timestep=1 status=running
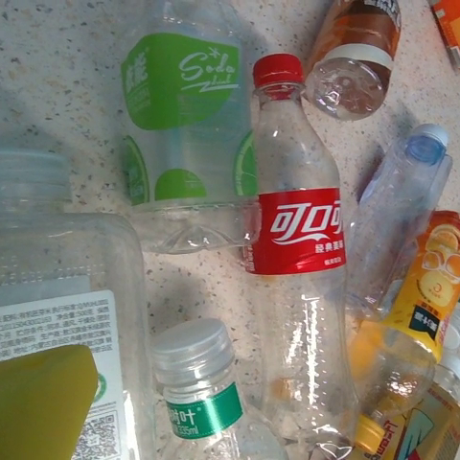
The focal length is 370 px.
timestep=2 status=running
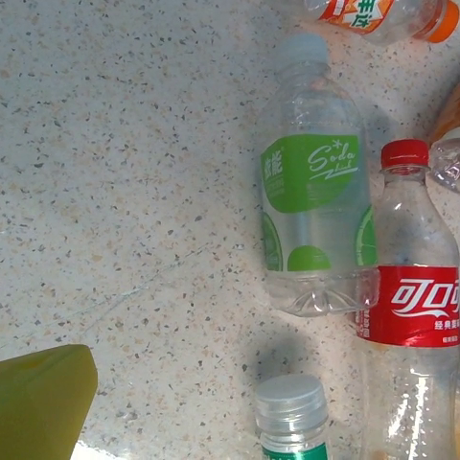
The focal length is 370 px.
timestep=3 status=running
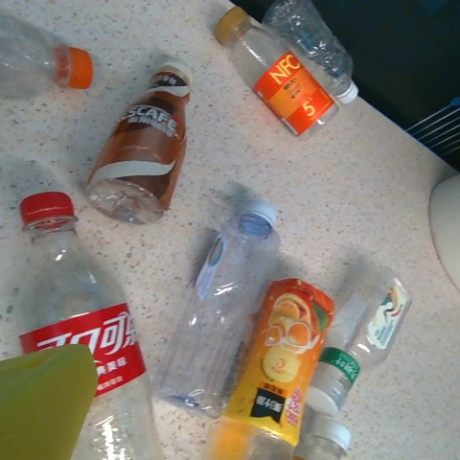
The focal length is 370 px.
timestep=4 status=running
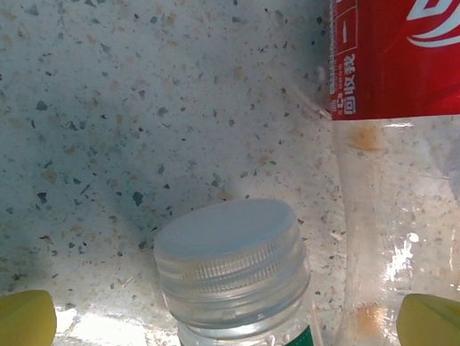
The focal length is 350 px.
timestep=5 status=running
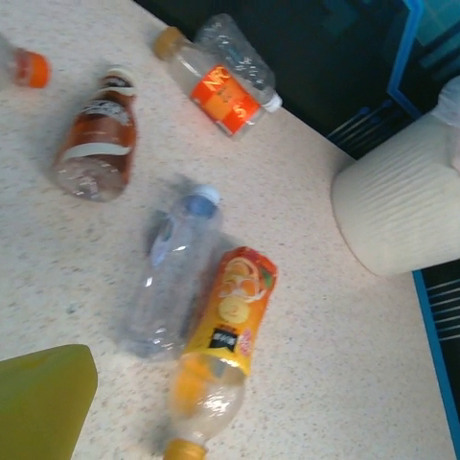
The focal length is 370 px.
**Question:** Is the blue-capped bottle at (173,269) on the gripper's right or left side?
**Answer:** Left.

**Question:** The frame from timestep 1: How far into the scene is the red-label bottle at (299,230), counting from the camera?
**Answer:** ~204 mm.

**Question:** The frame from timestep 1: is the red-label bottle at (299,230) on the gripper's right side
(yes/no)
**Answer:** Yes.

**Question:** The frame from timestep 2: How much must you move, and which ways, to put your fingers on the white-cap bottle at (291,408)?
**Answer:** Right by 7 mm, then down by 99 mm, then forward by 64 mm.

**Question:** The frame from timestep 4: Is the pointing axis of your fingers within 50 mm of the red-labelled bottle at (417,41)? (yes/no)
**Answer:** No.

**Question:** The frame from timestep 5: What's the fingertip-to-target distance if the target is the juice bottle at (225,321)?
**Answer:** ~246 mm.

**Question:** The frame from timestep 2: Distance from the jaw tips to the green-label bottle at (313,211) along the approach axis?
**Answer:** ~110 mm.

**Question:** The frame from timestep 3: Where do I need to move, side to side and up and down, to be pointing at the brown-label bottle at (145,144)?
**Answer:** Left by 96 mm, then up by 7 mm.

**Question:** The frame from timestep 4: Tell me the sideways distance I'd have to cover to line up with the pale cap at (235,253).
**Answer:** Right by 2 mm.

